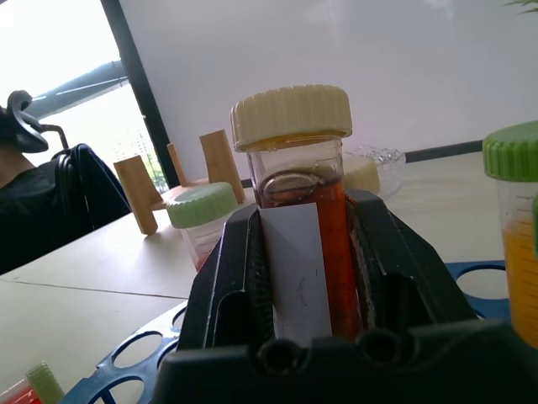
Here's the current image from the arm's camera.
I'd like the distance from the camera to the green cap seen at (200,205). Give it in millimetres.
152 millimetres.
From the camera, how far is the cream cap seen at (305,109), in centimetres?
7.8 centimetres.
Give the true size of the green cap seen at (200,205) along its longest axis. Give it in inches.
1.3 inches.
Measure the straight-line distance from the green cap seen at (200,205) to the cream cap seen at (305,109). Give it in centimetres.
8.7 centimetres.
